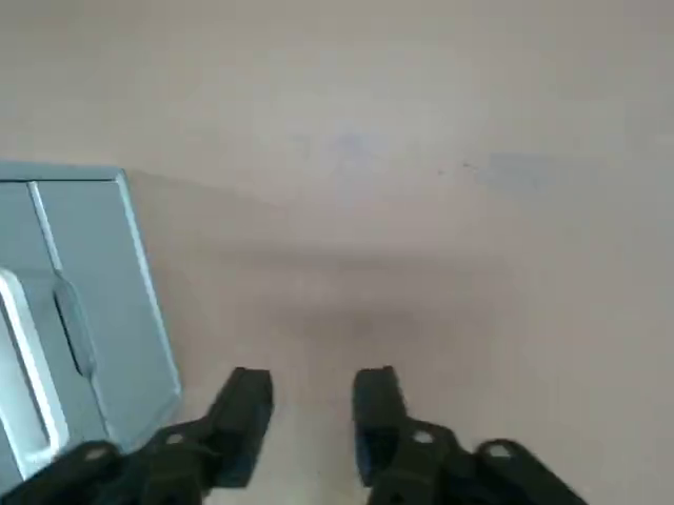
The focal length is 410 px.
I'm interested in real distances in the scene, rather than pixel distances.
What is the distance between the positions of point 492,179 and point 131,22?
0.515 m

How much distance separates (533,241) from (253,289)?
0.397m

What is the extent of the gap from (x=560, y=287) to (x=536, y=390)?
0.523ft

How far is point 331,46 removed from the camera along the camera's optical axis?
1.713 feet

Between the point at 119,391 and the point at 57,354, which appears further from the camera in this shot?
the point at 119,391

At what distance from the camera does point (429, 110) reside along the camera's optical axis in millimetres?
534

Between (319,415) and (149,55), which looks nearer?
(149,55)

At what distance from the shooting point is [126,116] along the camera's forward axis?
0.541 m

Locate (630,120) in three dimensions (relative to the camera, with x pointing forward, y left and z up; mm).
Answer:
(531, -381, 180)

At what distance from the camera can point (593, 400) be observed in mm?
602

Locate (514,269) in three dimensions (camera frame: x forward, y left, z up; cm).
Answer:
(56.9, -24.4, -1.8)

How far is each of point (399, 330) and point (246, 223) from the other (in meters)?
0.264

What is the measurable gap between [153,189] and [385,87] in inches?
13.50

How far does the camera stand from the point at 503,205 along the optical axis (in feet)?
1.816

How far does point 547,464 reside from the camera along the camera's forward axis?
2.032 feet

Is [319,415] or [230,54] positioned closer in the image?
[230,54]

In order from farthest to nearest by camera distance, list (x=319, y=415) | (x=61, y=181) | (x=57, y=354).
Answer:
(x=319, y=415) → (x=61, y=181) → (x=57, y=354)

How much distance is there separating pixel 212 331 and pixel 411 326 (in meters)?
0.288

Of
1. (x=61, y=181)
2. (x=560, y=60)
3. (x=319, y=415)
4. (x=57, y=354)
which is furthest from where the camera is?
(x=319, y=415)

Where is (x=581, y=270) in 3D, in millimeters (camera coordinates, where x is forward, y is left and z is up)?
(567, -339, -20)

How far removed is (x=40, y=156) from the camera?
55.2 cm

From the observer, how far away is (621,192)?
54.7 cm

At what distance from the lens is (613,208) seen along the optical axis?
55.1 cm
